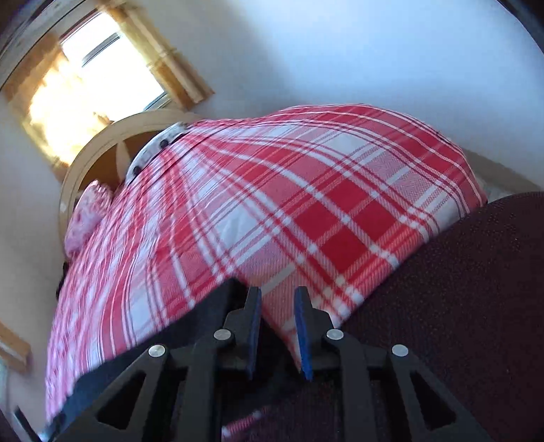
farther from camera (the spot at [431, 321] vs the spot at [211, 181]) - the spot at [211, 181]
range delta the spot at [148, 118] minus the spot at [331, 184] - 1257 mm
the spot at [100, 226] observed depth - 1059 mm
